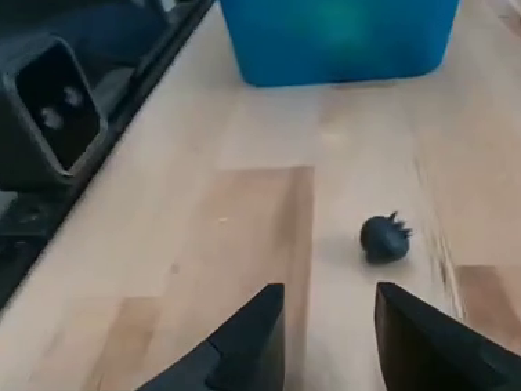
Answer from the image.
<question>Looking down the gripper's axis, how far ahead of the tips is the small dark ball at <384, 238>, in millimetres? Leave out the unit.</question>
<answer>30</answer>
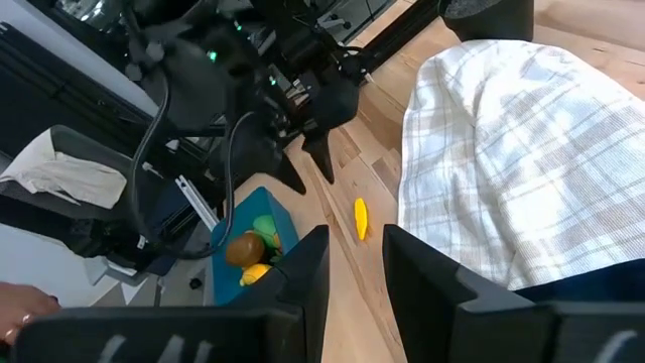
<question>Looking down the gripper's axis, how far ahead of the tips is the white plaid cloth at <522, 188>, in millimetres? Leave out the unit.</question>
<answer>211</answer>
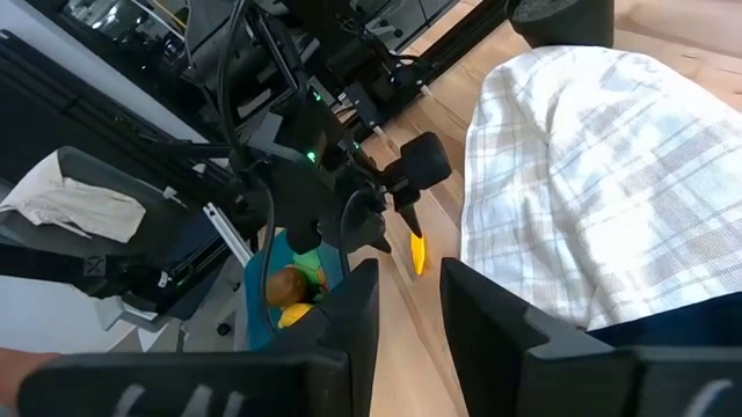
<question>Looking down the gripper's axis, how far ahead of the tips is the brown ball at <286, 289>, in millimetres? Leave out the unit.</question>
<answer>314</answer>
